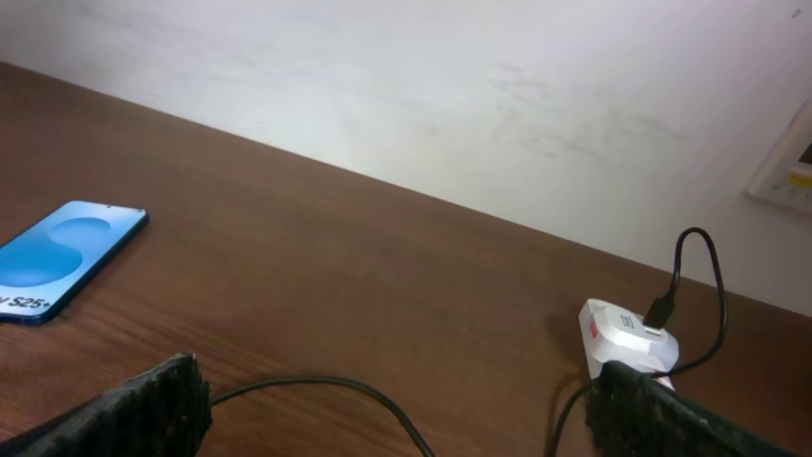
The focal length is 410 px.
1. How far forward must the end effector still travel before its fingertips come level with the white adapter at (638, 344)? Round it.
0.19 metres
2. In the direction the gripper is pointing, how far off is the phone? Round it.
0.21 metres
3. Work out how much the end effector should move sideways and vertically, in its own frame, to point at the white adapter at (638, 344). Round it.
right: 0.19 metres, down: 0.15 metres
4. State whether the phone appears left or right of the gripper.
left
